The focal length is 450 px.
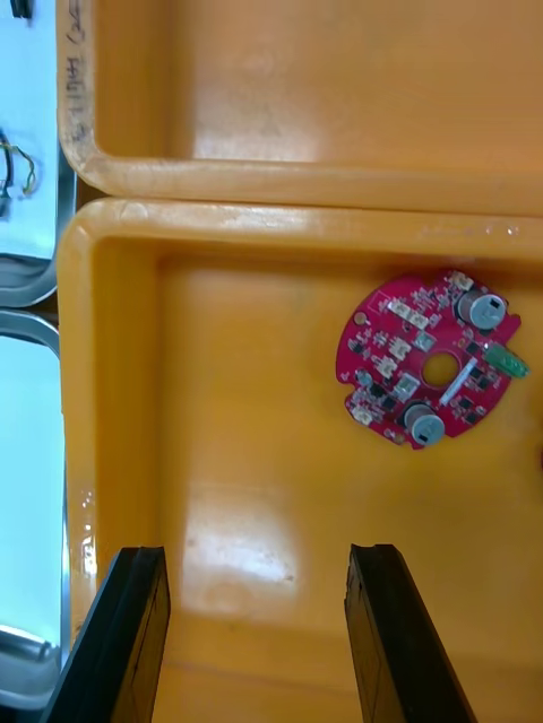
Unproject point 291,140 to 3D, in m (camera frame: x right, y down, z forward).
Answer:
(0.015, -0.106, 0.222)

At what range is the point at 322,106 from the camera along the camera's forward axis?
21.7 centimetres

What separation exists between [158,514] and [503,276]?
236 millimetres

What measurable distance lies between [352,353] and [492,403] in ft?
0.261

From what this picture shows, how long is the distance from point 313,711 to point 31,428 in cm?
24.8

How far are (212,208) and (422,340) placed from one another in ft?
0.398

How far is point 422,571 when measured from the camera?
0.256m

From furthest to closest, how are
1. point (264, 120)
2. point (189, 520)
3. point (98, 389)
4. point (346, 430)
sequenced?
point (189, 520) > point (346, 430) > point (264, 120) > point (98, 389)

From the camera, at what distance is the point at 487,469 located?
240mm

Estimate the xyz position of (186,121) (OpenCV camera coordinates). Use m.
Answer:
(-0.038, -0.118, 0.228)

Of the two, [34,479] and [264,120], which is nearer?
[264,120]

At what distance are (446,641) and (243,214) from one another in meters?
0.270

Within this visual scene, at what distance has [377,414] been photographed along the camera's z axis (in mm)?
231

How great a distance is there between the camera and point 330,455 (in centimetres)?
25.0

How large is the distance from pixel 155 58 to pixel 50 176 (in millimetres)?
84

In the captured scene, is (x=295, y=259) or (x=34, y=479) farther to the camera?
(x=34, y=479)

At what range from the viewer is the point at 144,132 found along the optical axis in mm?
205

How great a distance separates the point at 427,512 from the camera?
0.816ft

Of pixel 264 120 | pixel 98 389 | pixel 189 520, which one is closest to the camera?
pixel 98 389

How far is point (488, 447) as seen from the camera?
0.237 meters

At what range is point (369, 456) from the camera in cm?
24.7

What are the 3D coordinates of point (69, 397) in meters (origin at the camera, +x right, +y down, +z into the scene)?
(-0.084, 0.020, 0.194)

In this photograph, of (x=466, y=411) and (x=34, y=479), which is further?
(x=34, y=479)
